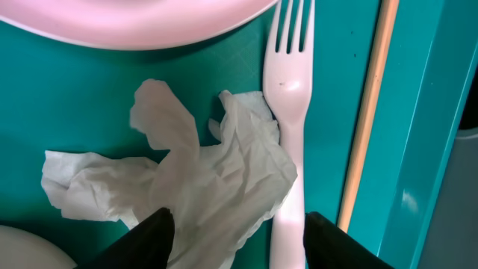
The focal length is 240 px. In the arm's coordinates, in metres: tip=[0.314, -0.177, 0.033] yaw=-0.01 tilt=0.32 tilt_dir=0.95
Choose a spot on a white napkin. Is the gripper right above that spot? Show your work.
White napkin: at (221, 184)
Where the gripper would land: (237, 221)
Offset right in the image ≈ -0.005 m
Offset up in the image ≈ 0.014 m
Image right, in the arm's axes = (cos(yaw), sin(yaw)) = (cos(-0.01), sin(-0.01)) = (1.000, -0.010)
Image up, in the arm's axes = (-sin(yaw), cos(yaw)) = (0.010, 1.000)
Move = offset right · image right + offset up · image up = -0.005 · (1.000, -0.010) + 0.014 · (0.010, 1.000) = (-0.005, 0.014) m
New position = tip + move = (0.314, -0.177) + (-0.005, 0.014) = (0.309, -0.163) m
Length of the move = √((-0.005)² + 0.014²) = 0.015 m
Lined up (within 0.02 m)? 0.015 < 0.02, so yes
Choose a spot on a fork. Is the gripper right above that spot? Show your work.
Fork: at (287, 66)
Where the gripper would land: (237, 221)
Offset right in the image ≈ 0.029 m
Offset up in the image ≈ 0.061 m
Image right, in the arm's axes = (cos(yaw), sin(yaw)) = (cos(-0.01), sin(-0.01)) = (1.000, -0.010)
Image up, in the arm's axes = (-sin(yaw), cos(yaw)) = (0.010, 1.000)
Move = offset right · image right + offset up · image up = 0.029 · (1.000, -0.010) + 0.061 · (0.010, 1.000) = (0.030, 0.061) m
New position = tip + move = (0.314, -0.177) + (0.030, 0.061) = (0.344, -0.116) m
Length of the move = √(0.030² + 0.061²) = 0.068 m
Lined up (within 0.02 m)? 0.068 ≥ 0.02, so no
